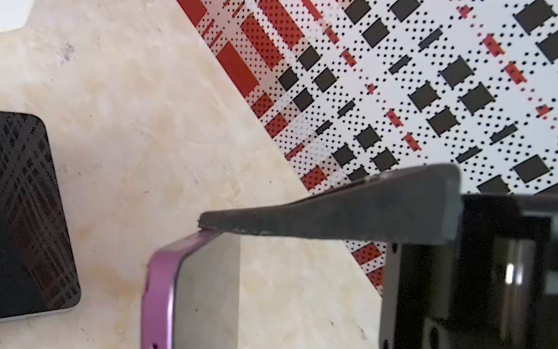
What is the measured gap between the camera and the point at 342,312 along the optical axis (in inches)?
19.30

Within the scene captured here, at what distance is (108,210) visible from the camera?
1.125 ft

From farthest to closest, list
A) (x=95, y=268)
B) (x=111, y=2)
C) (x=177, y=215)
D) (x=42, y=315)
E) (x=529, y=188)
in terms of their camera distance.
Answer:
(x=529, y=188), (x=111, y=2), (x=177, y=215), (x=95, y=268), (x=42, y=315)

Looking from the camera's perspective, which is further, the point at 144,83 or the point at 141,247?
the point at 144,83

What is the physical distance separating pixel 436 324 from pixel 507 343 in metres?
0.021

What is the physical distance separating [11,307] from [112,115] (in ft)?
0.661

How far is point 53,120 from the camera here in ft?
1.142

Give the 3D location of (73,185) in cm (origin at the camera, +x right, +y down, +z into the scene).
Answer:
(-15.7, 0.7, 33.1)

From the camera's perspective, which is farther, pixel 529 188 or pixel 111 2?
pixel 529 188

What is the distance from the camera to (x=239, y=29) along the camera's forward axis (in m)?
0.625

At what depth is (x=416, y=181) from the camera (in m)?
0.154

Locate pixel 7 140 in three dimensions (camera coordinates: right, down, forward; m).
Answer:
(-0.192, -0.026, 0.296)

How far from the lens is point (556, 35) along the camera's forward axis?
499 mm

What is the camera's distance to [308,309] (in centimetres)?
45.5

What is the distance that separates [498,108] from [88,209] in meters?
0.401

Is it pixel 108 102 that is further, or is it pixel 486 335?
pixel 108 102

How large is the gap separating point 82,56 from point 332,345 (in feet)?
1.135

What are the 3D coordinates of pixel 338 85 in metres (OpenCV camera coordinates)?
(0.059, -0.092, 0.588)

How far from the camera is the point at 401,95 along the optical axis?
0.563 meters

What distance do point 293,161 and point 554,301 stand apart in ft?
1.613

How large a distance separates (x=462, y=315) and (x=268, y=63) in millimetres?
490

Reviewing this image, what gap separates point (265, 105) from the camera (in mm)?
636

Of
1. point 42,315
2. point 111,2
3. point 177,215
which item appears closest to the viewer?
point 42,315
